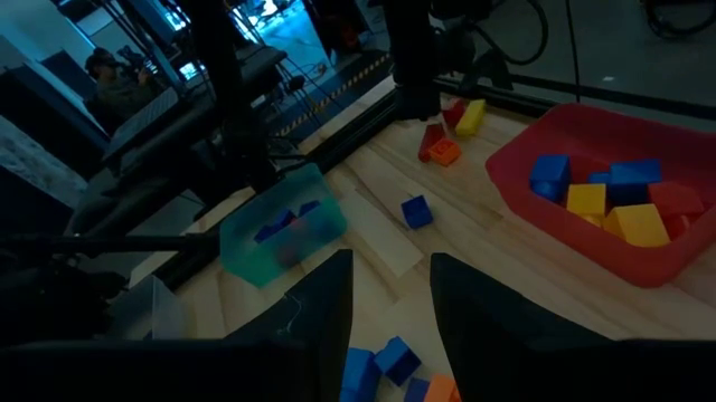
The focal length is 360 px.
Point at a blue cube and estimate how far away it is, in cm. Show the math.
Pixel: (396, 359)
Edges: (384, 348), (410, 374)
Apparent span = sqrt((410 - 384)^2 + (374 - 348)^2) = 37 px
Actual span ≈ 3.4 cm
Depth = focal length * actual span / apparent span = 360 * 3.4 / 37 = 33.1 cm
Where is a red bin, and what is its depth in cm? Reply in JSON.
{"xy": [602, 137], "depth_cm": 38.3}
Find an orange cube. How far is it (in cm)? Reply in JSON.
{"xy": [445, 151], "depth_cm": 51.9}
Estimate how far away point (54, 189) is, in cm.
358.9
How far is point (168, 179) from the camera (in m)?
0.92
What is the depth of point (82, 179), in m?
3.83
